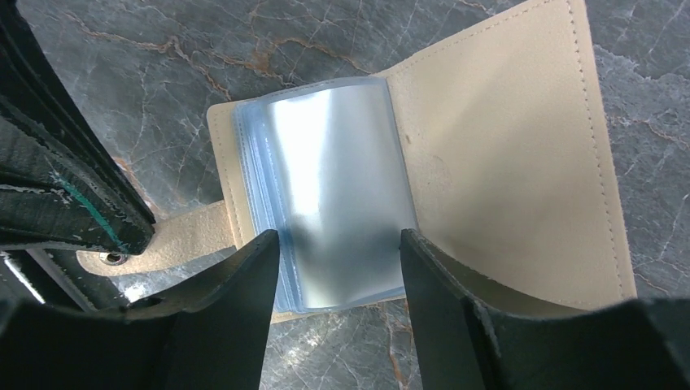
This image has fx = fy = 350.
the tan cover at x=499, y=110 ahead of fingertips along the gripper's axis (centimeters)	4.2
the tan cover at x=499, y=110 lateral position vs fingertips (centimeters; positive means right)	+6.8
